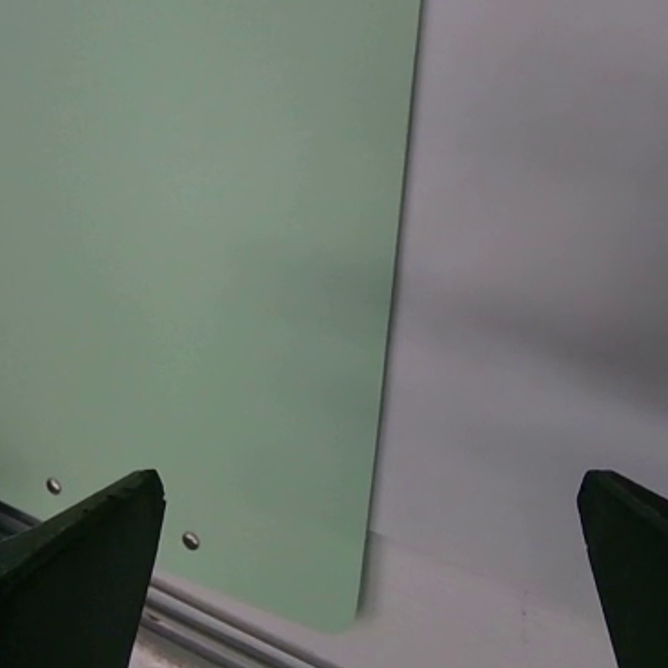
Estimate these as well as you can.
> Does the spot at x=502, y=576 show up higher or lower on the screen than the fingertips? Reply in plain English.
The spot at x=502, y=576 is lower in the picture.
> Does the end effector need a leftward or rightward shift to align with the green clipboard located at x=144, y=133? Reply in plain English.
The lateral correction needed for the green clipboard located at x=144, y=133 is to the left.
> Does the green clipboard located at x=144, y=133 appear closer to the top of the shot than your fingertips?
Yes.
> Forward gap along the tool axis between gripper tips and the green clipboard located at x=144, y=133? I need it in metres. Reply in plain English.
The fingertips would draw level with the green clipboard located at x=144, y=133 after a forward move of 0.133 m.
